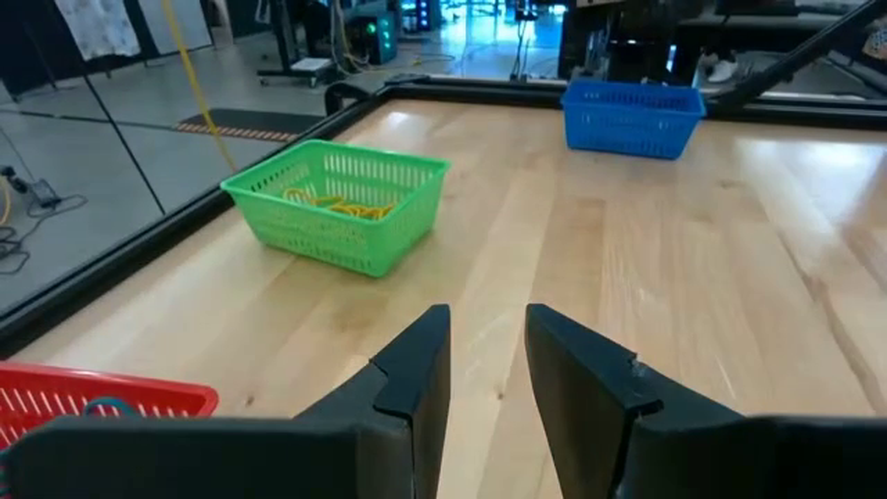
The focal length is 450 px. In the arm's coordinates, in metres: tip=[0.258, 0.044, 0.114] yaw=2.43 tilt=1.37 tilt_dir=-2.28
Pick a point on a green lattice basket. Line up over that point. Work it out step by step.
Green lattice basket: pixel (348, 240)
Where the gripper would land: below the image
Gap right in the image ≈ -0.081 m
Gap up in the image ≈ 0.192 m
Image right, in the arm's axes = (cos(yaw), sin(yaw)) = (cos(2.43), sin(2.43)) = (-0.757, 0.653)
Image up, in the arm's axes = (-sin(yaw), cos(yaw)) = (-0.653, -0.757)
Move = gap right · image right + gap up · image up = -0.081 · (-0.757, 0.653) + 0.192 · (-0.653, -0.757) = (-0.064, -0.198) m
Goal = tip + move = (0.258, 0.044) + (-0.064, -0.198) = (0.194, -0.154) m
Distance to move = √((-0.064)² + (-0.198)²) = 0.208 m
Lined up already (within 0.02 m)? 0.208 ≥ 0.02, so no
